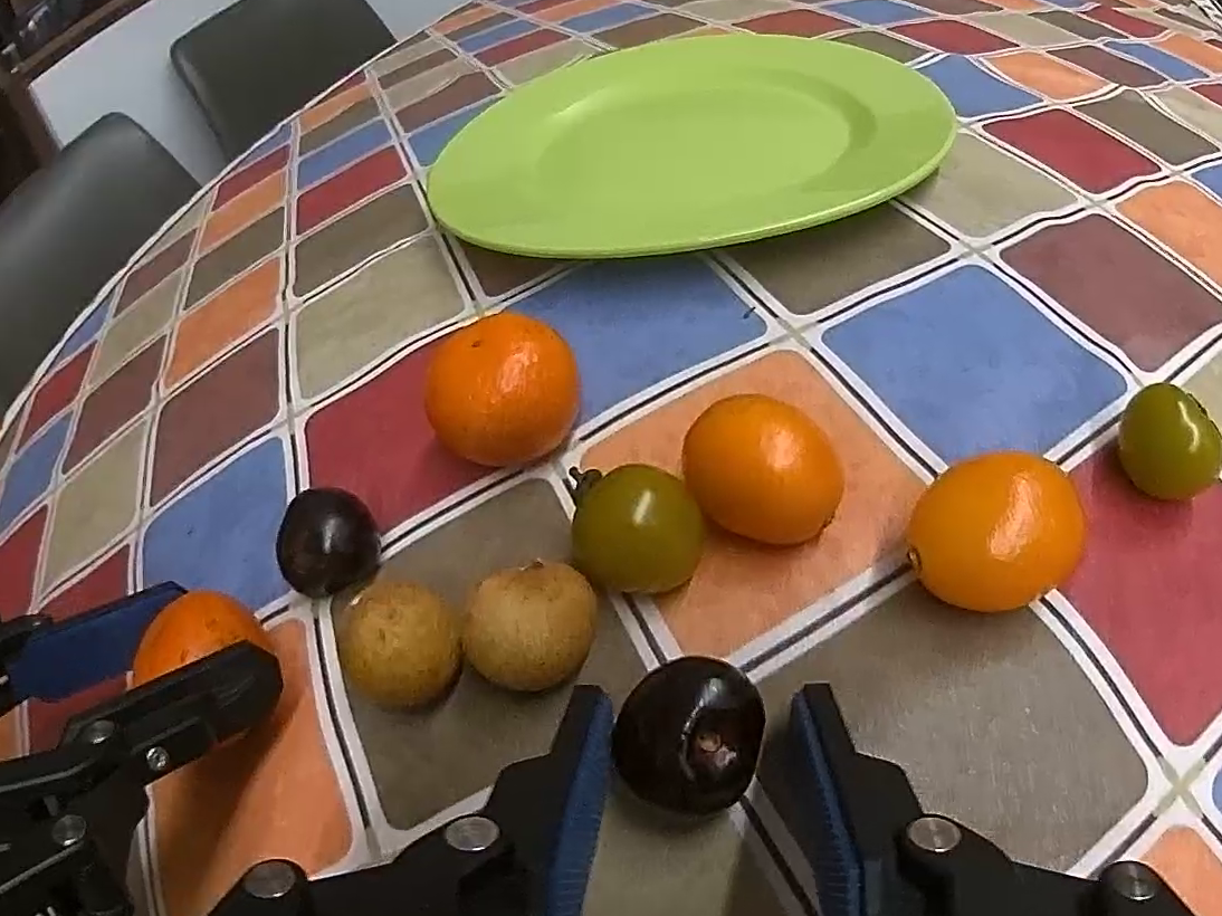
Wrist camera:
(1) What depth would a depth sensor at the camera report for the longans seen at 400,643? Report lengths in centimetres. Roughly is fine.
Solution: Around 13cm.
(2) check: width of the dark plum seen at 687,733 < 6cm?
Solution: Yes.
